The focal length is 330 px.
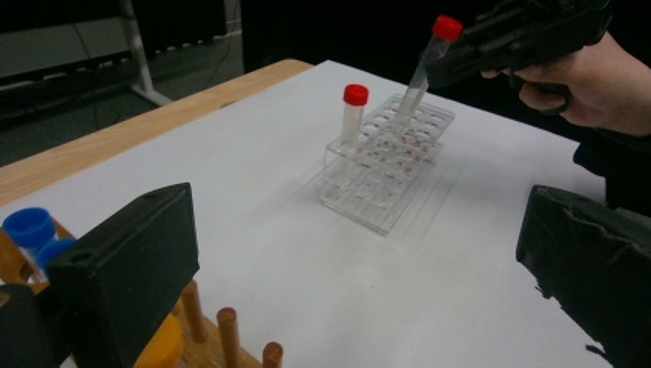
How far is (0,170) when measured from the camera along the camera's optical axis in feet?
1.218

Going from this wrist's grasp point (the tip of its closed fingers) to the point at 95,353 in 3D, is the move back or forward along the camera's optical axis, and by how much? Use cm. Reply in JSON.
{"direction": "back", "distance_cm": 5.4}

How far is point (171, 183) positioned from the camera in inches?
14.00

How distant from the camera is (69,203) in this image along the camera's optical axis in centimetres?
31.9

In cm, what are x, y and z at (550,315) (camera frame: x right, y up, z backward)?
(18.7, -10.9, -27.5)

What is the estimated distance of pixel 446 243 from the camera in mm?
326

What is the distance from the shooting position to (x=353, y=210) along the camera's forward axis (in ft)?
1.127

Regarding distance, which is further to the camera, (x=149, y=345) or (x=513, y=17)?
(x=513, y=17)

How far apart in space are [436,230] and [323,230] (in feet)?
0.381

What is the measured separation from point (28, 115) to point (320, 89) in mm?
1670

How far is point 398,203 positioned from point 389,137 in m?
0.076

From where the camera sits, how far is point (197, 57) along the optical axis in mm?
2262

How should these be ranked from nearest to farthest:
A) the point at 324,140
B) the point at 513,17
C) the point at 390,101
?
the point at 513,17, the point at 390,101, the point at 324,140

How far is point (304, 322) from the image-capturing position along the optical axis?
9.88 inches

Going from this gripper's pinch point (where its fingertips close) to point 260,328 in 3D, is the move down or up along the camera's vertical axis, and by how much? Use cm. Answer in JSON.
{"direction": "down", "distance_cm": 9.8}

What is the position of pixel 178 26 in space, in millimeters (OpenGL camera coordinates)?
(-985, 1061, -2224)

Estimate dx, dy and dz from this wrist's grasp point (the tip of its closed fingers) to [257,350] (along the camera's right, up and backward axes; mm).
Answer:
(-57, -109, -119)

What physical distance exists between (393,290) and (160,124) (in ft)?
1.295

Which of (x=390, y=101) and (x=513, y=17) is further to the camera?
(x=390, y=101)

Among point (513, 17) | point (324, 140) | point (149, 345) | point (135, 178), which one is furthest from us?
point (324, 140)

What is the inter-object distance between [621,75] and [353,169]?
23.2 centimetres

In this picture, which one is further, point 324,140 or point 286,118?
point 286,118

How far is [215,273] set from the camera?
0.276 meters

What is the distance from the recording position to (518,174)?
0.431 m

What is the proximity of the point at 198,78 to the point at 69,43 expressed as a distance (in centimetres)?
67.1

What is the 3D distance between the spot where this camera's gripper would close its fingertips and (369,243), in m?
0.213

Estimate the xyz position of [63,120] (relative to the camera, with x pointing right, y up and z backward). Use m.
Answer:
(-1.211, 0.298, -1.529)
